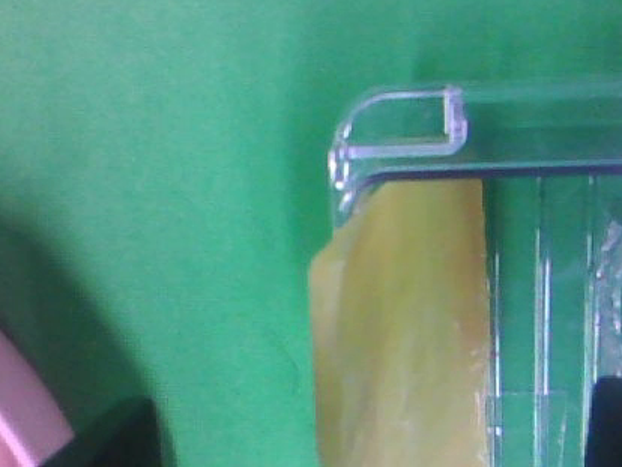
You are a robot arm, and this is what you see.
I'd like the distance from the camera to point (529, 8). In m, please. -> ~0.158m.
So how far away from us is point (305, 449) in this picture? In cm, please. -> ~19.6cm.
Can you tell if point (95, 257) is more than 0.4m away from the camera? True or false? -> False.
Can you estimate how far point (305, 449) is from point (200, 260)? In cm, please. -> ~5.7cm.
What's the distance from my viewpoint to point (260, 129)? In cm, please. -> ~17.5cm.
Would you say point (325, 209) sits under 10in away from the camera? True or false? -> True.
